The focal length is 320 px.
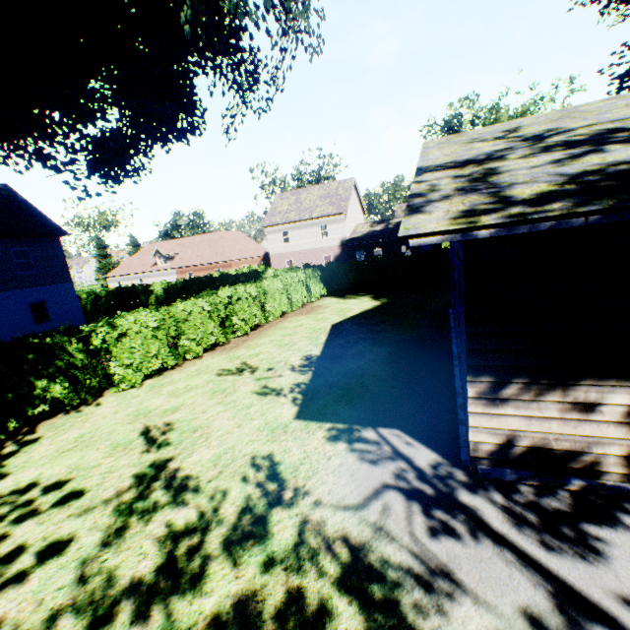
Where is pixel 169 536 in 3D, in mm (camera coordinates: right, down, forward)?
(-1997, 3053, 4332)

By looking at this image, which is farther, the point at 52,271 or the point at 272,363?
the point at 52,271

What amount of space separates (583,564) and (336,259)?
34.9m

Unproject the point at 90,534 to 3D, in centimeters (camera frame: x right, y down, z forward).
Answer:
(-326, 318, 457)

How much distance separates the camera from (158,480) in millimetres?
5508

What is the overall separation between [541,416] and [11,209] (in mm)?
30870

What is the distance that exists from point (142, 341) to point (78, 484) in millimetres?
5069

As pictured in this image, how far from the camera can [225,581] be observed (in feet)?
11.9

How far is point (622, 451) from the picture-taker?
389 cm

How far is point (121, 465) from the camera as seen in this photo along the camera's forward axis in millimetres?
6113

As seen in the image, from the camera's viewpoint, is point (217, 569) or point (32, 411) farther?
point (32, 411)

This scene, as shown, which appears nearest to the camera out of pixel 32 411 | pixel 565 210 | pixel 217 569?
pixel 565 210

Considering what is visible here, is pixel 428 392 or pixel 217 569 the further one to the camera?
pixel 428 392

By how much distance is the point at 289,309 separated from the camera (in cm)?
1805

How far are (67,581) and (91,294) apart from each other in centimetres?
3672

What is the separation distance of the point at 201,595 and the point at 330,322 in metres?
12.1

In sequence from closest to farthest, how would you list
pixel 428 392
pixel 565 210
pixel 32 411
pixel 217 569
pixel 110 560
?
pixel 565 210, pixel 217 569, pixel 110 560, pixel 428 392, pixel 32 411

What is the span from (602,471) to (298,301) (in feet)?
53.7

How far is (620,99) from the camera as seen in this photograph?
630 cm

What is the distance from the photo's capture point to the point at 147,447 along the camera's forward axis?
21.7 ft

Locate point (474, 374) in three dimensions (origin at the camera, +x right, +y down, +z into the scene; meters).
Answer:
(2.19, 0.81, 4.31)

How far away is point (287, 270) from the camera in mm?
24328

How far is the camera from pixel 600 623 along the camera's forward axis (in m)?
2.81
